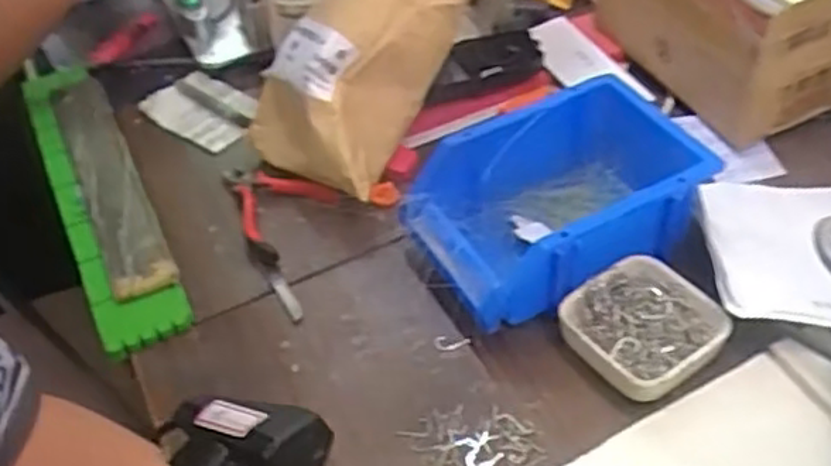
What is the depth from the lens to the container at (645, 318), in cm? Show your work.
Edges: (591, 277), (694, 374)
Actual size parallel to the image plane ≈ 8.9 cm
Apparent size = √((694 - 591)² + (374 - 277)²) = 141 px
Focal length ≈ 870 px
Distance = focal length × actual size / apparent size = 870 × 8.9 / 141 = 54.9 cm
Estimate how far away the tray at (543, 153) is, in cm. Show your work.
Edges: (436, 265), (700, 142)
Actual size parallel to the image plane ≈ 20.0 cm
Apparent size = √((700 - 436)² + (265 - 142)²) = 291 px
Distance = focal length × actual size / apparent size = 870 × 20.0 / 291 = 59.8 cm
